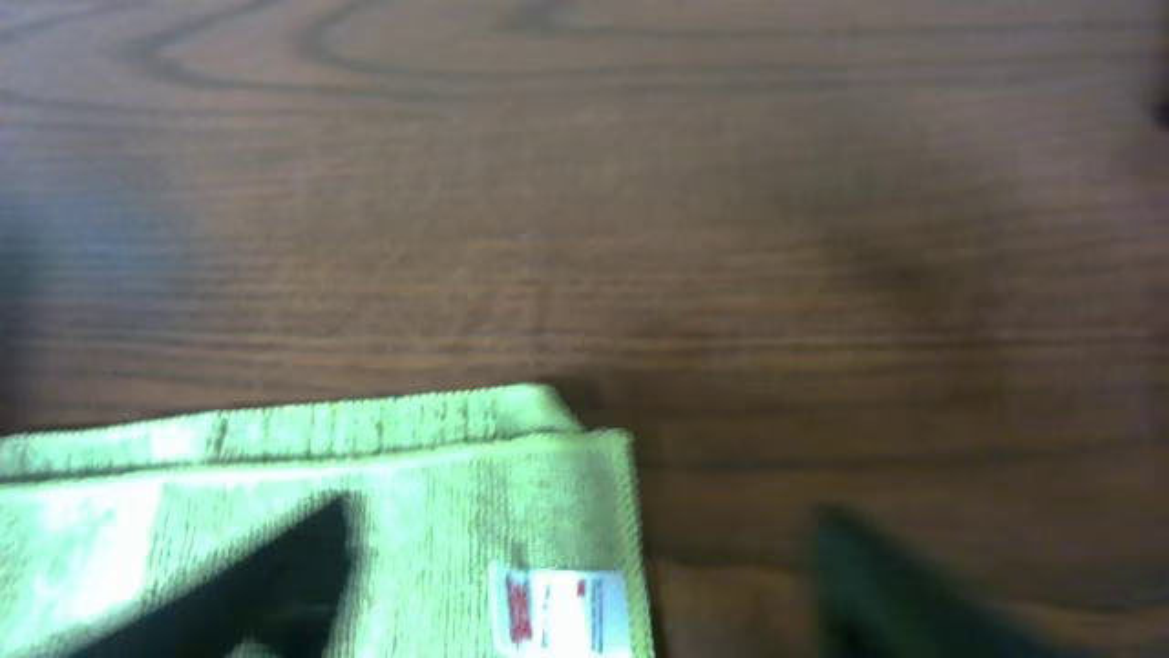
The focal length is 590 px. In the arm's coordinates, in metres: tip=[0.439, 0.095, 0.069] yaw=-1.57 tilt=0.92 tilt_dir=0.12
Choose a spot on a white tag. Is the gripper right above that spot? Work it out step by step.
White tag: pixel (568, 613)
Where the gripper would land: (623, 581)
Gap right in the image ≈ -0.015 m
Gap up in the image ≈ -0.008 m
Image right, in the arm's axes = (cos(yaw), sin(yaw)) = (cos(-1.57), sin(-1.57)) = (0.001, -1.000)
Image up, in the arm's axes = (-sin(yaw), cos(yaw)) = (1.000, 0.001)
Move = gap right × image right + gap up × image up = -0.015 × (0.001, -1.000) + (-0.008) × (1.000, 0.001) = (-0.008, 0.015) m
Target = tip + move = (0.439, 0.095) + (-0.008, 0.015) = (0.431, 0.110) m
Distance to move = √((-0.008)² + 0.015²) = 0.017 m
Lined up (within 0.02 m)? 0.017 < 0.02, so yes
